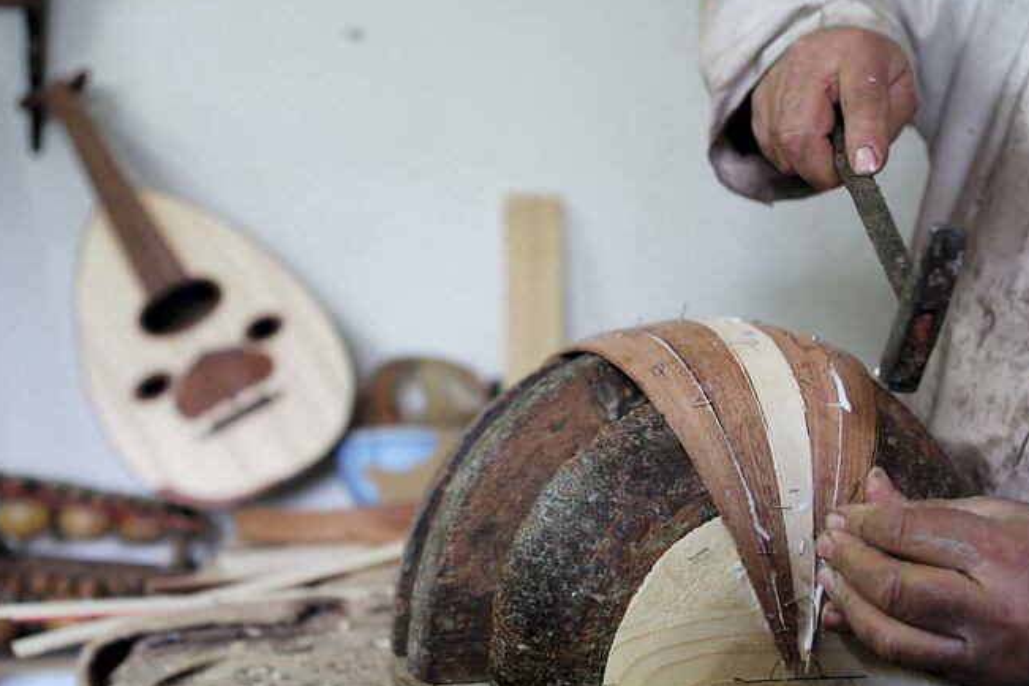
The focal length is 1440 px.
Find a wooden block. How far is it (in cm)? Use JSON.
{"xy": [533, 283], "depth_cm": 183.9}
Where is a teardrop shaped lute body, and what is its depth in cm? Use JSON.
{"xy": [198, 340], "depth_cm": 174.1}
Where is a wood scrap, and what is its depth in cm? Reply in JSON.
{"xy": [177, 603], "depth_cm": 147.4}
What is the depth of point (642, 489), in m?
0.958
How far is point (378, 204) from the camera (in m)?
1.859
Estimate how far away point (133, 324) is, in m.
1.729
